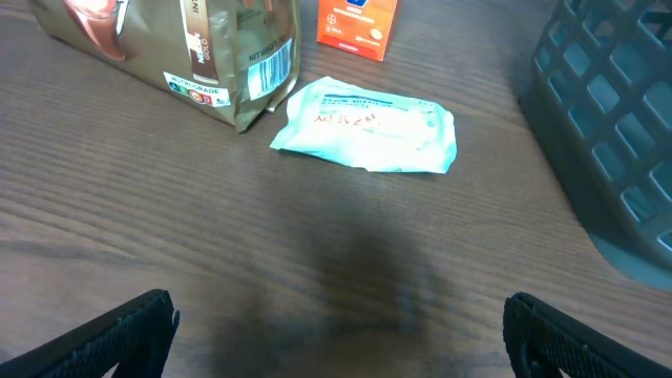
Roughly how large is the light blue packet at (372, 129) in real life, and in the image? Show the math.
Physical size ≈ 12.8 cm
Edges: (287, 109), (456, 149)
Size in the image = √((456 - 287)² + (149 - 109)²) = 174 px
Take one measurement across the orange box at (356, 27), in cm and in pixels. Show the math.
Physical size ≈ 6.7 cm
Edges: (319, 25), (391, 30)
Size in the image = √((391 - 319)² + (30 - 25)²) = 72 px
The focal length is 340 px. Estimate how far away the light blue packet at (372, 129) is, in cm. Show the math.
Depth = focal length × physical size / size in the image = 340 × 12.8 / 174 = 25.0 cm
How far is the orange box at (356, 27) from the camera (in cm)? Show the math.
Depth = focal length × physical size / size in the image = 340 × 6.7 / 72 = 31.6 cm
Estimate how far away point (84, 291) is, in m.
0.182
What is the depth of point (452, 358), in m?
0.184
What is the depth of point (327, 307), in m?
0.192
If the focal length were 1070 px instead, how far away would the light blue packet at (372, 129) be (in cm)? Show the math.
Depth = focal length × physical size / size in the image = 1070 × 12.8 / 174 = 78.7 cm
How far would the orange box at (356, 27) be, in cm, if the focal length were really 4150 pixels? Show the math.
Depth = focal length × physical size / size in the image = 4150 × 6.7 / 72 = 386.2 cm
